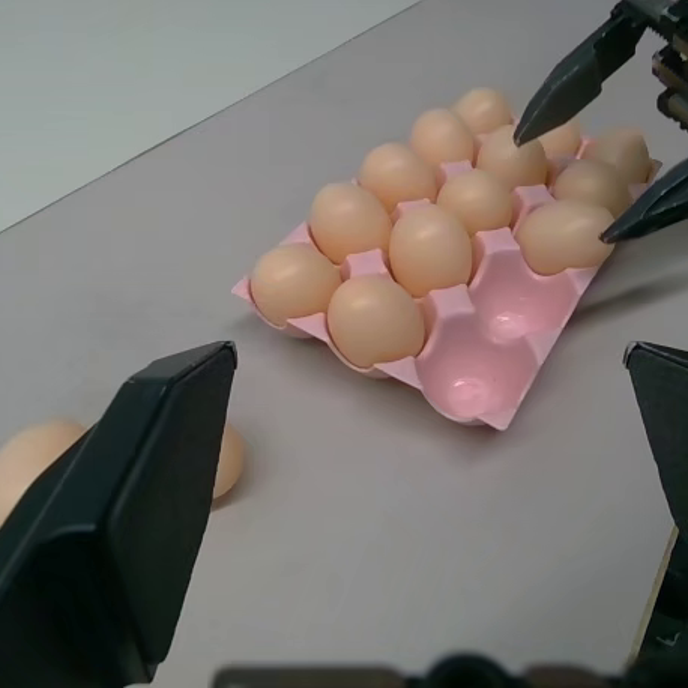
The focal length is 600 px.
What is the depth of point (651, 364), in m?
0.097
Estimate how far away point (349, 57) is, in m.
0.512
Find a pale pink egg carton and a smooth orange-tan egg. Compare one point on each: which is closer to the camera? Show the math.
Pale pink egg carton: pixel (493, 326), depth ≈ 27.8 cm
Smooth orange-tan egg: pixel (377, 326), depth ≈ 23.5 cm
Depths: 23.5 < 27.8
Closer to the camera: smooth orange-tan egg
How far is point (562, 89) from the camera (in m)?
0.290
